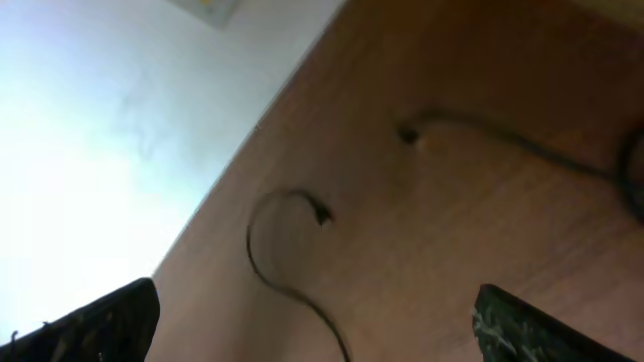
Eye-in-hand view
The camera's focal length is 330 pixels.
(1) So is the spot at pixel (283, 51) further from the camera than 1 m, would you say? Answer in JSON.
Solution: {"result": false}
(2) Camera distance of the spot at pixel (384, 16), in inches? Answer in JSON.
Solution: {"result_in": 16.4}
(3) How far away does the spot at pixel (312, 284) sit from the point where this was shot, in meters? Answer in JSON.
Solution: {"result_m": 0.416}
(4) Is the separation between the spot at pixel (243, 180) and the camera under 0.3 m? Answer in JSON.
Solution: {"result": false}
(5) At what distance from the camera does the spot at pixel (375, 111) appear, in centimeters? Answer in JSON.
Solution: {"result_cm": 40.0}
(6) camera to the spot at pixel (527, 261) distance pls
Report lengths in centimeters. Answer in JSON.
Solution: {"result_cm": 26.9}
